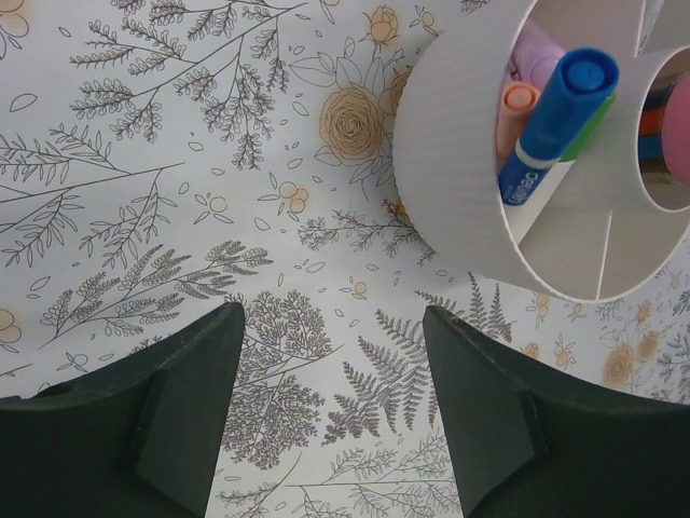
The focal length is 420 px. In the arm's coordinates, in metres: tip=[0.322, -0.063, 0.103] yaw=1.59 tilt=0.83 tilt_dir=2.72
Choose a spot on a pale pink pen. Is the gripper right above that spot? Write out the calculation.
Pale pink pen: at (537, 54)
Spot straight below the gripper: (266, 275)
Error right in the image: about 0.077 m
Error up in the image: about 0.094 m
Image right, in the arm's axes = (cos(yaw), sin(yaw)) = (cos(1.59), sin(1.59)) = (-0.019, 1.000)
Image up, in the arm's axes = (-sin(yaw), cos(yaw)) = (-1.000, -0.019)
Move = error right * image right + error up * image up = 0.077 * (-0.019, 1.000) + 0.094 * (-1.000, -0.019) = (-0.095, 0.075) m
Target = tip + move = (0.322, -0.063) + (-0.095, 0.075) = (0.227, 0.012) m
Distance to move = sqrt((-0.095)^2 + 0.075^2) = 0.121 m
Lined up (within 0.02 m)? 0.121 >= 0.02, so no
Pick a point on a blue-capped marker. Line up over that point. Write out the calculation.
Blue-capped marker: at (583, 81)
Spot straight below the gripper: (266, 275)
Error right in the image: about 0.053 m
Error up in the image: about 0.073 m
Image right, in the arm's axes = (cos(yaw), sin(yaw)) = (cos(1.59), sin(1.59)) = (-0.019, 1.000)
Image up, in the arm's axes = (-sin(yaw), cos(yaw)) = (-1.000, -0.019)
Move = error right * image right + error up * image up = 0.053 * (-0.019, 1.000) + 0.073 * (-1.000, -0.019) = (-0.074, 0.052) m
Target = tip + move = (0.322, -0.063) + (-0.074, 0.052) = (0.248, -0.011) m
Distance to move = sqrt((-0.074)^2 + 0.052^2) = 0.090 m
Lined up already (within 0.02 m)? 0.090 >= 0.02, so no
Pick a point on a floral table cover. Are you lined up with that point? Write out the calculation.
Floral table cover: at (195, 146)
Spot straight below the gripper: (266, 275)
Error right in the image: about -0.035 m
Error up in the image: about 0.065 m
Image right, in the arm's axes = (cos(yaw), sin(yaw)) = (cos(1.59), sin(1.59)) = (-0.019, 1.000)
Image up, in the arm's axes = (-sin(yaw), cos(yaw)) = (-1.000, -0.019)
Move = error right * image right + error up * image up = -0.035 * (-0.019, 1.000) + 0.065 * (-1.000, -0.019) = (-0.064, -0.036) m
Target = tip + move = (0.322, -0.063) + (-0.064, -0.036) = (0.258, -0.099) m
Distance to move = sqrt((-0.064)^2 + (-0.036)^2) = 0.073 m
Lined up (within 0.02 m)? 0.073 >= 0.02, so no
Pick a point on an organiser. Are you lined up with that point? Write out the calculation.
Organiser: at (593, 236)
Spot straight below the gripper: (266, 275)
Error right in the image: about 0.135 m
Error up in the image: about 0.023 m
Image right, in the arm's axes = (cos(yaw), sin(yaw)) = (cos(1.59), sin(1.59)) = (-0.019, 1.000)
Image up, in the arm's axes = (-sin(yaw), cos(yaw)) = (-1.000, -0.019)
Move = error right * image right + error up * image up = 0.135 * (-0.019, 1.000) + 0.023 * (-1.000, -0.019) = (-0.026, 0.135) m
Target = tip + move = (0.322, -0.063) + (-0.026, 0.135) = (0.296, 0.072) m
Distance to move = sqrt((-0.026)^2 + 0.135^2) = 0.137 m
Lined up (within 0.02 m)? 0.137 >= 0.02, so no
